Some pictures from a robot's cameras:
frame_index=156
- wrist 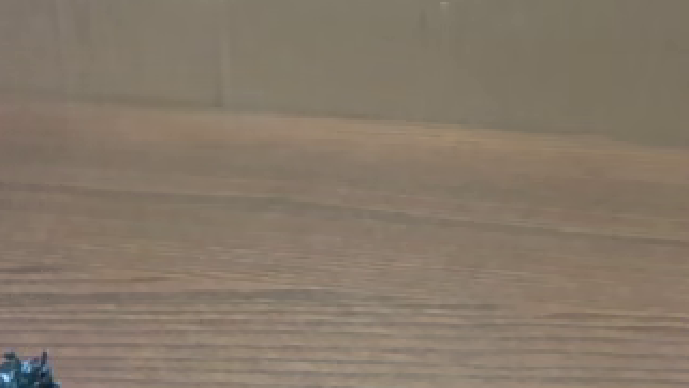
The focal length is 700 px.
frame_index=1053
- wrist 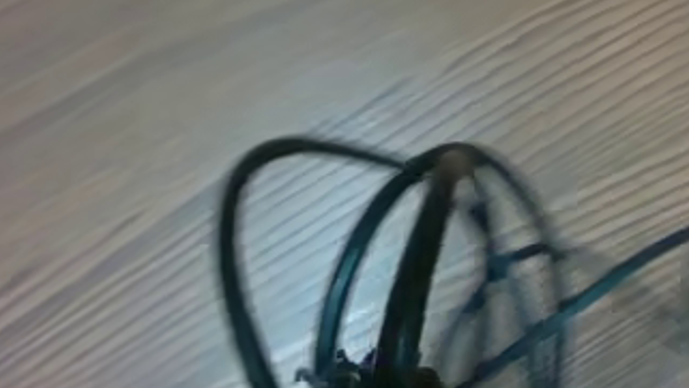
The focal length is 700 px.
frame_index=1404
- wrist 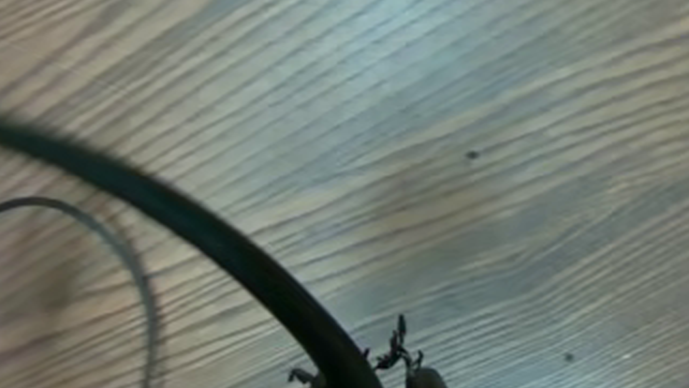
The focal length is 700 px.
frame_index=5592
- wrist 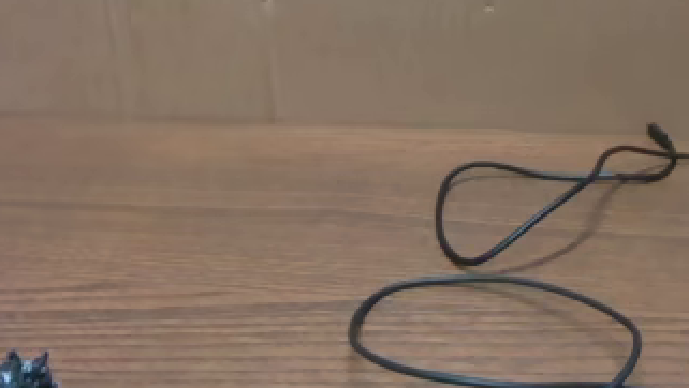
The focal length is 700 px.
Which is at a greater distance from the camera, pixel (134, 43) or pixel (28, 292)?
Pixel (134, 43).
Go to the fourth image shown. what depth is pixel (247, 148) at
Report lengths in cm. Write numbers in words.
Sixty-one centimetres.
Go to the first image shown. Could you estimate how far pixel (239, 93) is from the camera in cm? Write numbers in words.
Sixty-five centimetres.
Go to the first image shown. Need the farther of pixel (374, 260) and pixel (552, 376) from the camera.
Pixel (374, 260).
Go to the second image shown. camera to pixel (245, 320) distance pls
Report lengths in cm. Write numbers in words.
Forty-four centimetres.
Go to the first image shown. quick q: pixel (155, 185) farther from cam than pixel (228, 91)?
Nope.
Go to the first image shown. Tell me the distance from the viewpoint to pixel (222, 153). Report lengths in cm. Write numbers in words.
Fifty-seven centimetres.
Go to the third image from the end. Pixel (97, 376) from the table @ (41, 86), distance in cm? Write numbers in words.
Twenty centimetres.
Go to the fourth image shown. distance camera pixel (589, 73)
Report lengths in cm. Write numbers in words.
Fifty-nine centimetres.
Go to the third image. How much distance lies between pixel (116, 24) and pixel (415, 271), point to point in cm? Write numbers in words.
Nineteen centimetres.
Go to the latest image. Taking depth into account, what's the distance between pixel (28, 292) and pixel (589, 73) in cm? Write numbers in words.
Forty-six centimetres.
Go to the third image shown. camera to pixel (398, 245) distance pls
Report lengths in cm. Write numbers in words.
Thirty-four centimetres.
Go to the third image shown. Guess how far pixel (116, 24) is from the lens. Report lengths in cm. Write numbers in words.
Thirty-four centimetres.
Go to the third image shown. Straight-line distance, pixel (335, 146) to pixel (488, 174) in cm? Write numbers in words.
Seven centimetres.
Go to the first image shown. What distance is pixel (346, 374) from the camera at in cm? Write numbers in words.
Thirty-six centimetres.
